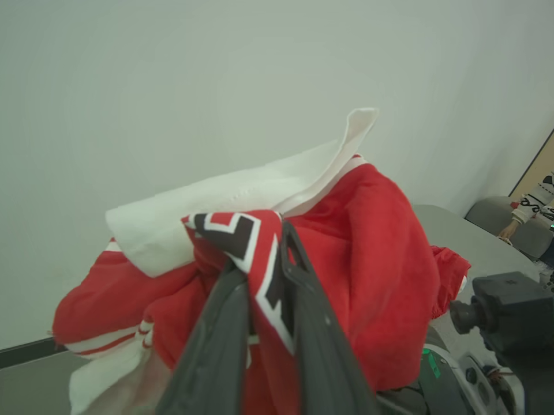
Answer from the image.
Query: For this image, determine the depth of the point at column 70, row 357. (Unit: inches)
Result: Roughly 21.2 inches.
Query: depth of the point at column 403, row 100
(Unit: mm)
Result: The point at column 403, row 100 sits about 847 millimeters away.
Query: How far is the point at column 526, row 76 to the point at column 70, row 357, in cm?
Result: It's about 216.4 centimeters.
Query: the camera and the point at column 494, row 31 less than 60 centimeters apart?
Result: no
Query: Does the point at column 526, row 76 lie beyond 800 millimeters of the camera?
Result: yes
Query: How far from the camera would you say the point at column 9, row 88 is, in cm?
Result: Roughly 31.9 centimeters.
